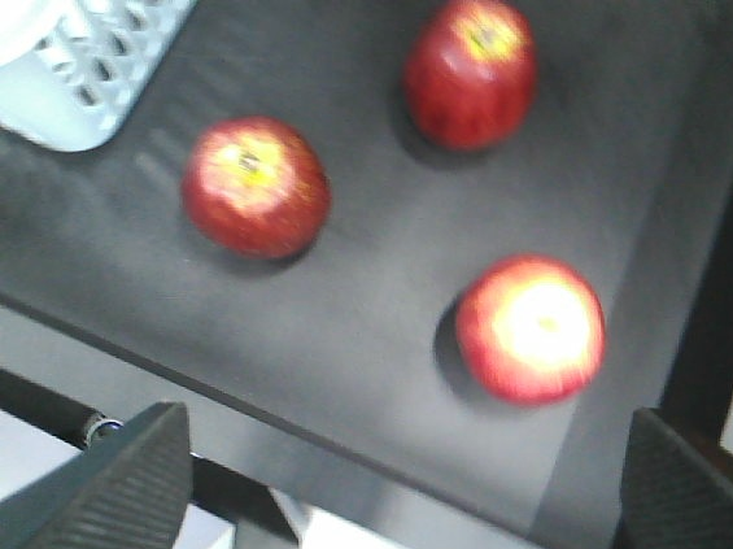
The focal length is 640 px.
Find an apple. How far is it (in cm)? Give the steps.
Position in the image: (254, 184)
Opposite edges: (191, 153), (324, 220)
Size in the image = sqrt((324 - 191)^2 + (220 - 153)^2) = 149 px
Actual size: about 7.2 cm
Distance from the camera = focal length * actual size / size in the image = 640 * 7.2 / 149 = 30.9 cm
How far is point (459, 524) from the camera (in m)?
0.295
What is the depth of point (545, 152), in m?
0.405
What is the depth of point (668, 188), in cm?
41.0
